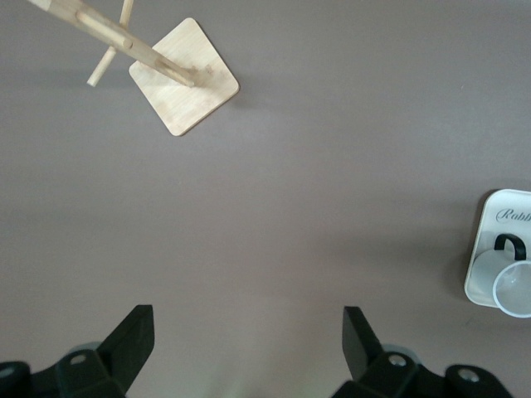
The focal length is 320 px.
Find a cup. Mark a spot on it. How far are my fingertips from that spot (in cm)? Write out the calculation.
Where the fingertips would meet: at (247, 323), depth: about 16.4 cm
Cup: at (504, 269), depth: about 51.1 cm
Forward = object depth - fingertip depth = 51.1 - 16.4 = 34.7 cm
Right of the fingertips: about 38.8 cm
Down from the fingertips: about 4.6 cm
Straight-line distance = sqrt(forward^2 + right^2 + down^2) = sqrt(34.7^2 + 38.8^2 + 4.6^2) = 52.3 cm
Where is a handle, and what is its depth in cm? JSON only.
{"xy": [502, 238], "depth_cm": 55.9}
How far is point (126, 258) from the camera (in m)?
0.682
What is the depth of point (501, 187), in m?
0.574
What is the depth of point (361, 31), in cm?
56.2
